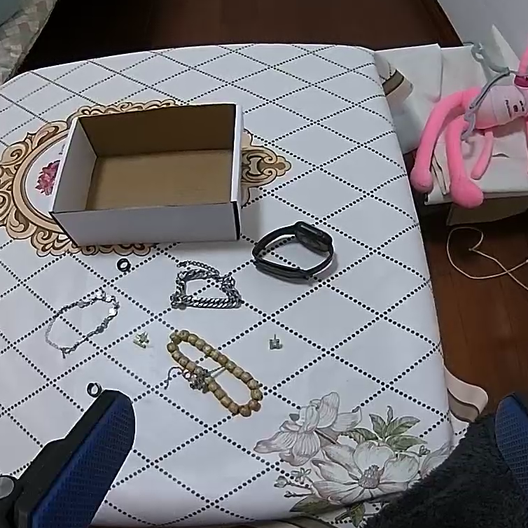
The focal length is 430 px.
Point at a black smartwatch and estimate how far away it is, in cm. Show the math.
Position in the image: (301, 232)
Edges: (284, 227), (305, 281)
Size in the image = √((305 - 284)² + (281 - 227)²) = 58 px
Actual size ≈ 5.7 cm
Distance from the camera = focal length × actual size / size in the image = 430 × 5.7 / 58 = 42.3 cm
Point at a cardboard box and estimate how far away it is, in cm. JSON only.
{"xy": [153, 175], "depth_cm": 43.6}
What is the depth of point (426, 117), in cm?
82.7
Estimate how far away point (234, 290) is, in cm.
39.4
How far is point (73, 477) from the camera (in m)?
0.07
